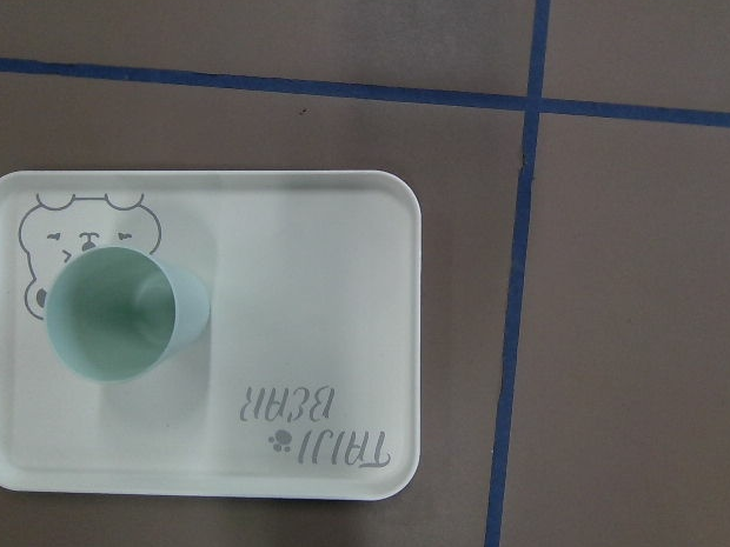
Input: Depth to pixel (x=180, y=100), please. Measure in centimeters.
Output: 38.7 centimetres.
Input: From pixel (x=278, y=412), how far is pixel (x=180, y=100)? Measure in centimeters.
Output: 23.1 centimetres.
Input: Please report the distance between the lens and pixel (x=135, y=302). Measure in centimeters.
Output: 38.1 centimetres.
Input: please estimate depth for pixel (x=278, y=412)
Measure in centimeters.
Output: 37.8 centimetres.
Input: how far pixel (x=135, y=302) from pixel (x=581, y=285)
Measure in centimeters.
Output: 30.8 centimetres.
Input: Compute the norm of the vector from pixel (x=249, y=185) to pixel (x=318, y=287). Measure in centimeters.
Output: 8.6 centimetres.
